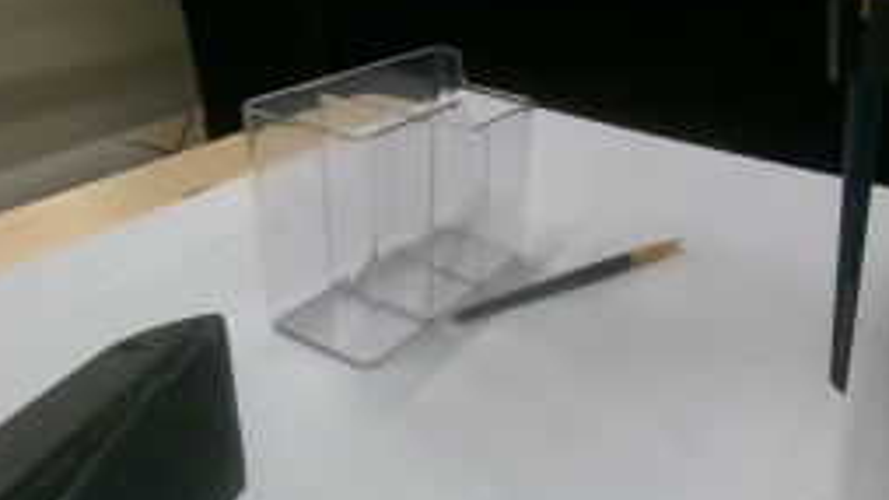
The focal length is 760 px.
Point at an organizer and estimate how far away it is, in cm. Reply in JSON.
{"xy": [390, 145], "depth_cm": 27.4}
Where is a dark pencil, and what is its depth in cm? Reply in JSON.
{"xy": [631, 260], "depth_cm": 40.2}
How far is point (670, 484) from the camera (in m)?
0.271
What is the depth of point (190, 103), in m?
1.753
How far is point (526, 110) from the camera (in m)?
0.357
